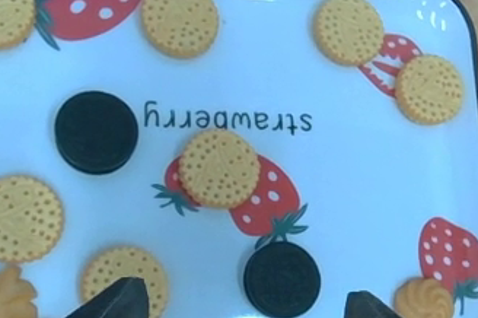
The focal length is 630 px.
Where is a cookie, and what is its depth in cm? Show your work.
Location: (217, 167)
Edge pixels: (180, 163), (258, 174)
Apparent size = √((258 − 180)² + (174 − 163)²) = 79 px
Real size ≈ 4.7 cm
Distance from the camera = focal length × real size ÷ apparent size = 630 × 4.7 ÷ 79 = 37.5 cm
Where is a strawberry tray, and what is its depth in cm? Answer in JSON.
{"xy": [53, 53], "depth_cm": 36.5}
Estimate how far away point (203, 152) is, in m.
0.371
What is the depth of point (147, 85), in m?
0.378
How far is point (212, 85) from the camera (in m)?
0.389
